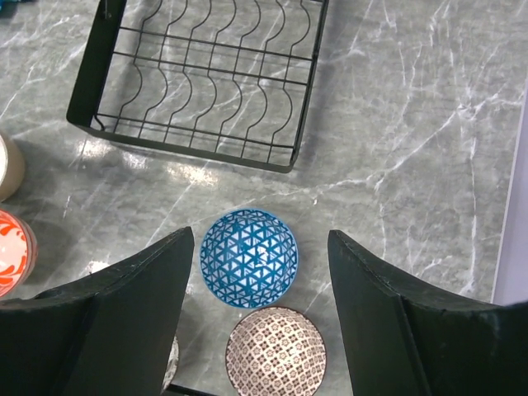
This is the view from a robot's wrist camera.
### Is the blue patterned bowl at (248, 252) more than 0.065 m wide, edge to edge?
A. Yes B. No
A

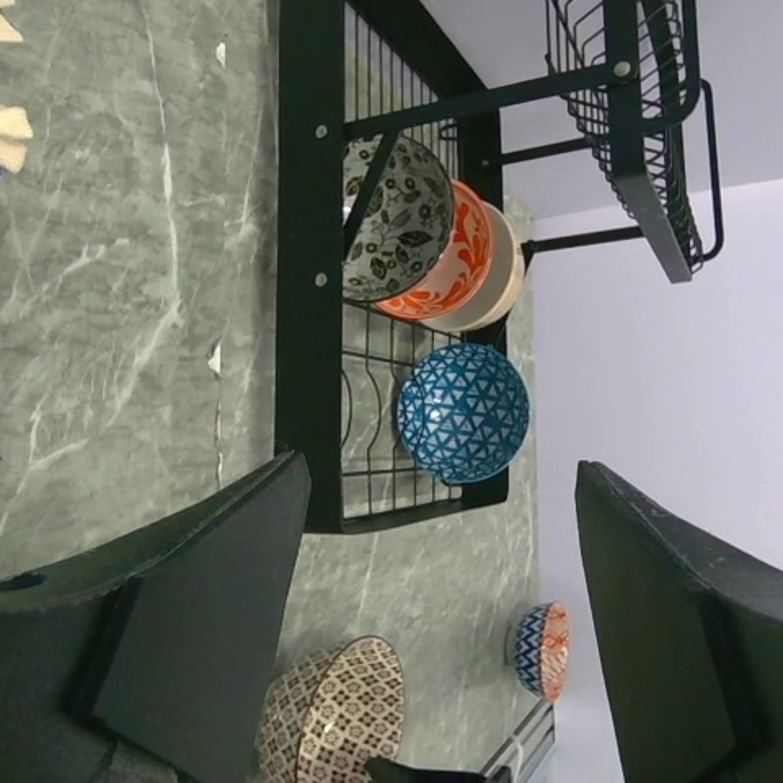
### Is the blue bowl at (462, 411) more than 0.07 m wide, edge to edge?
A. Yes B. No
A

